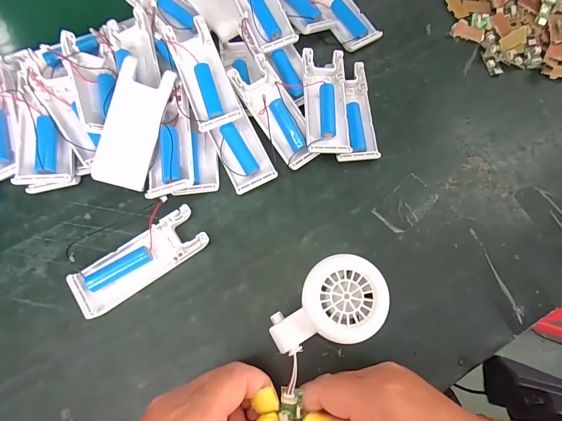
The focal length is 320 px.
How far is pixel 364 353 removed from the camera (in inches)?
9.77

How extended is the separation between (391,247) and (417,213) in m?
0.041

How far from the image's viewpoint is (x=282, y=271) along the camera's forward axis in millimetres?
273

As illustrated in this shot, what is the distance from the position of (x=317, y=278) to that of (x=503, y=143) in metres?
0.235

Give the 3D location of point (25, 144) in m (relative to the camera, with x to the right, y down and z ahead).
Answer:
(-0.214, -0.056, 0.292)

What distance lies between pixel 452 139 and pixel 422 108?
0.044 meters

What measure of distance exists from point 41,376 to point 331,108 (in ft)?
1.032

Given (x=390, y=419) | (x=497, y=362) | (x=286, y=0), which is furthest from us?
(x=286, y=0)

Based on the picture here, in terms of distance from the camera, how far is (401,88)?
322 mm

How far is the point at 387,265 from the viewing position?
0.270m

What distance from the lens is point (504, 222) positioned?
27.2cm

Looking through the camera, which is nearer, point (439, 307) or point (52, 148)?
point (439, 307)

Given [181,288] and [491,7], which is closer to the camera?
[181,288]

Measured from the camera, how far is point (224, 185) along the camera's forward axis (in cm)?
29.5

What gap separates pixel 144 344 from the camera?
0.858 feet

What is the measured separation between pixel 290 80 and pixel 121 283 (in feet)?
0.766

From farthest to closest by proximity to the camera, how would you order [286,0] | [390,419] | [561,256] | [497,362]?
[286,0], [561,256], [497,362], [390,419]

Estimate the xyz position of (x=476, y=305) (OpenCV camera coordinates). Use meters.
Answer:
(0.161, 0.078, 0.253)

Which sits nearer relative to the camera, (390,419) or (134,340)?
(390,419)

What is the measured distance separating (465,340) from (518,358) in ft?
2.904

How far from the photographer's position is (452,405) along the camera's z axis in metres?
0.200

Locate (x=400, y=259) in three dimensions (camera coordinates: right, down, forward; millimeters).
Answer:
(104, 43, 270)

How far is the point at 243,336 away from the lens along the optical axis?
0.848 feet
